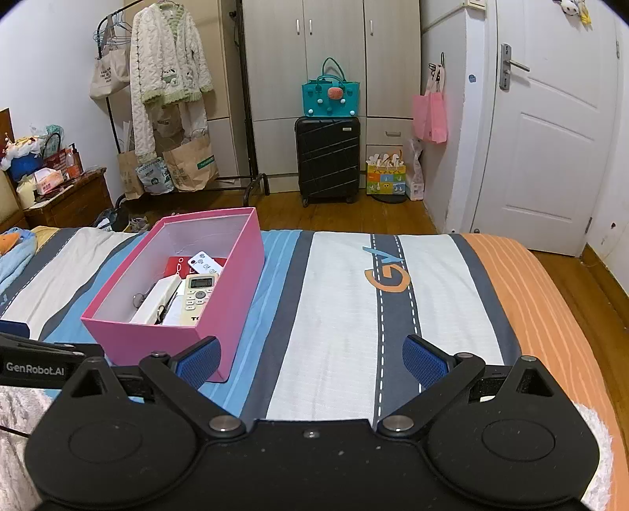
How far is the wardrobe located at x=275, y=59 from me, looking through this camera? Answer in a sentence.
Measured from the camera, the wardrobe located at x=275, y=59 is 1.35 metres away.

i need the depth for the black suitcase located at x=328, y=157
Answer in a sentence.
Relative to the camera, the black suitcase located at x=328, y=157 sits at a depth of 1.57 metres.

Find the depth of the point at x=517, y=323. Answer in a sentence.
Relative to the camera, the point at x=517, y=323 sits at a depth of 0.37 metres.

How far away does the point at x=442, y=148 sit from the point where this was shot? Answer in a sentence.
Relative to the camera, the point at x=442, y=148 sits at a depth of 1.30 metres.

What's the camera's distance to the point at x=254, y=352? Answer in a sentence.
Seen from the camera, the point at x=254, y=352 lies at a depth of 0.38 metres.

